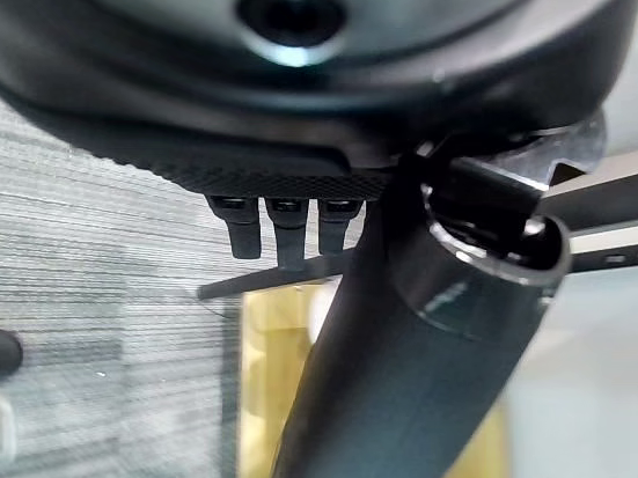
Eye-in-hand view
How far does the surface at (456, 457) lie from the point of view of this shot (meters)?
0.065 m.
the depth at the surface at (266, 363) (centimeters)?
54.9 cm.
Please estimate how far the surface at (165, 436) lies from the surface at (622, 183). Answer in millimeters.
633 mm.
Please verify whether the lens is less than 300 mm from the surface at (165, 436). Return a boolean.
False
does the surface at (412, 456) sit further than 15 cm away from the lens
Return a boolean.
False
